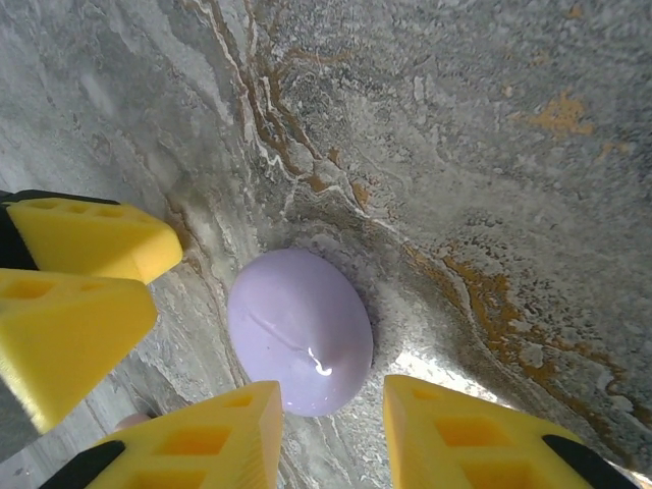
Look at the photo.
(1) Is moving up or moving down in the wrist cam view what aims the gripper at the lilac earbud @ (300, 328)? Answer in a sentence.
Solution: To aim directly at the lilac earbud @ (300, 328), the end effector must shift, in its own camera frame, up.
